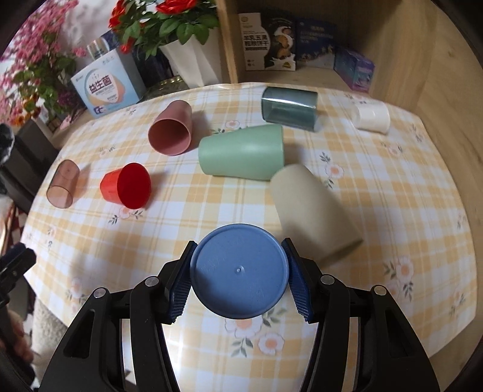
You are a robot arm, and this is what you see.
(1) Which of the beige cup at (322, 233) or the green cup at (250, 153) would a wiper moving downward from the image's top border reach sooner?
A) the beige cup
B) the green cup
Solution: B) the green cup
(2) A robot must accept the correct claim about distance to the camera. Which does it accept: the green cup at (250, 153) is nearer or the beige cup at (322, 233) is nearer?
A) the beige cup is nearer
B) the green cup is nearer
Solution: A) the beige cup is nearer
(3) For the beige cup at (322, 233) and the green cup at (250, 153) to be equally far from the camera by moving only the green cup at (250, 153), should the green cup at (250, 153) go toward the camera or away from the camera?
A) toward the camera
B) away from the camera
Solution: A) toward the camera
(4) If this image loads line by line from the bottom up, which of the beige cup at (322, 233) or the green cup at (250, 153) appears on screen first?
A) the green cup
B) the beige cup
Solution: B) the beige cup
